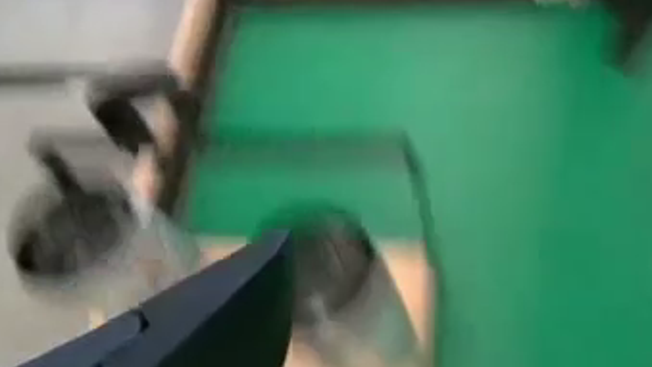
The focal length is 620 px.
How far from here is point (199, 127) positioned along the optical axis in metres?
0.562

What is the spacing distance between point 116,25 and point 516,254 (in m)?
1.610

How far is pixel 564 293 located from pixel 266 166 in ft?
0.846

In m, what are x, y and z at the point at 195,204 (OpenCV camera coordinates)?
(-0.103, 0.016, 0.529)

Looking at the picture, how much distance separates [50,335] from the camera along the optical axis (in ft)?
4.604

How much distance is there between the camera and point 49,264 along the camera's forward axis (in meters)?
0.282

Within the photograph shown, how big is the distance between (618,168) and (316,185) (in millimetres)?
240

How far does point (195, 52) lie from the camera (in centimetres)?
58.9

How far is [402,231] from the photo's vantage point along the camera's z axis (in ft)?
1.559

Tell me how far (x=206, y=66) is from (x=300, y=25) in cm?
9.5

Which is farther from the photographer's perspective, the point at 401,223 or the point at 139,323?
the point at 401,223

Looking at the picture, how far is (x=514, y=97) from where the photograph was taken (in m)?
0.508

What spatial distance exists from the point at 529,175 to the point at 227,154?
25.3cm

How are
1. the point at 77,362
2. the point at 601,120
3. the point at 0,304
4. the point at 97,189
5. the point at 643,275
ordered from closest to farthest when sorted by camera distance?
the point at 77,362 → the point at 97,189 → the point at 643,275 → the point at 601,120 → the point at 0,304

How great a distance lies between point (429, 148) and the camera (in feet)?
1.653

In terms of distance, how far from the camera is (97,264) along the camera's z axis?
0.276 meters

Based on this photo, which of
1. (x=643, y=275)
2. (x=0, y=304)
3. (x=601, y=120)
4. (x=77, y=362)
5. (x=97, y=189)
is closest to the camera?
(x=77, y=362)

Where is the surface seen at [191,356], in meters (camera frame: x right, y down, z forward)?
(-0.014, 0.019, 0.072)

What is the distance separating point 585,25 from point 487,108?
0.125 metres

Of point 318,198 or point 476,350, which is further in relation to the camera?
point 318,198

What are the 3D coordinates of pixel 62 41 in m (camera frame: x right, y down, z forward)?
(-0.716, -0.397, 1.825)

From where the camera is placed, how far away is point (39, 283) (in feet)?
0.916

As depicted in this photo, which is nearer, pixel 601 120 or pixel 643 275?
pixel 643 275
